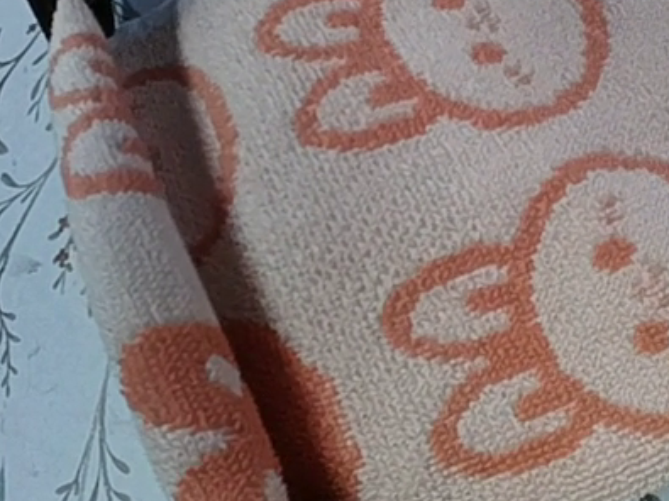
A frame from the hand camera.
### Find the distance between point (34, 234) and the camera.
approx. 0.126 metres

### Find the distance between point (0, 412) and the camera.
approx. 0.117 metres

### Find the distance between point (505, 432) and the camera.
approx. 0.084 metres

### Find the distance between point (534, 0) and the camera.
approx. 0.101 metres

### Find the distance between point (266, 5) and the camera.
approx. 0.112 metres

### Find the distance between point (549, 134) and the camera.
approx. 0.095 metres

